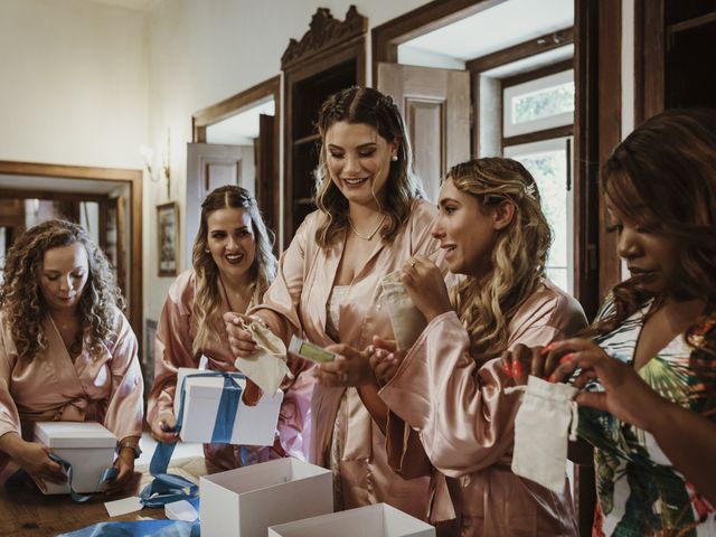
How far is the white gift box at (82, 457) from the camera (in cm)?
178.8
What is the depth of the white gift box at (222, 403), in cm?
174.5
